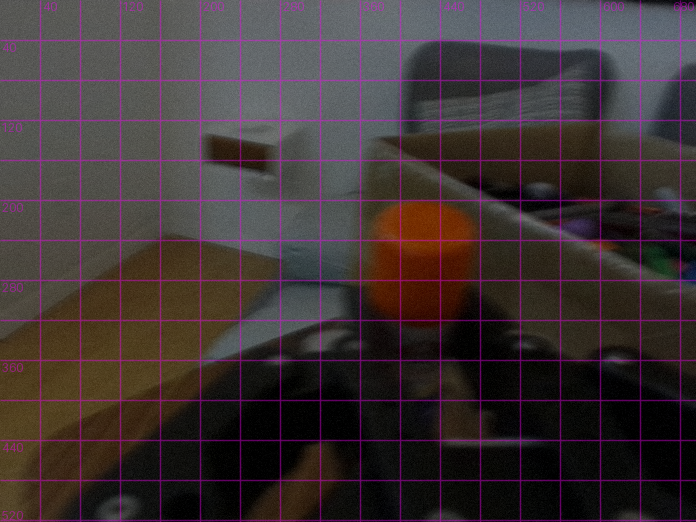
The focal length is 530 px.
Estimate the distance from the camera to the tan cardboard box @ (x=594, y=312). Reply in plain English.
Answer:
It's about 8.1 in away.
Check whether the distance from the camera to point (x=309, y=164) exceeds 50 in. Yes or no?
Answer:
Yes
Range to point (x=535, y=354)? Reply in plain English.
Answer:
That's 5.0 in.
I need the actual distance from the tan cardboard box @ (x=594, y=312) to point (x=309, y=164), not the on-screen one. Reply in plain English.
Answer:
Estimated: 88.0 in.
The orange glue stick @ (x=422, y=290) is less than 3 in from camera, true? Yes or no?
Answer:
No
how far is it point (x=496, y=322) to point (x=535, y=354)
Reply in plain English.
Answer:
Around 0.8 in, point to point.
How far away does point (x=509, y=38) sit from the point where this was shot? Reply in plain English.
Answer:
Somewhere near 76.2 in.
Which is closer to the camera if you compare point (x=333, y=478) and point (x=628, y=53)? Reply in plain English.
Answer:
Point (x=333, y=478), I think.
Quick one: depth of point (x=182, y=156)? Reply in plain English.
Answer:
It's about 99.7 in away.
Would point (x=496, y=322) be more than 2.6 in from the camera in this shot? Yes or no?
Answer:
Yes
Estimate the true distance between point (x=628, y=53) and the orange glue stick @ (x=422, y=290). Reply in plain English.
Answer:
Roughly 81.5 in in a straight line.
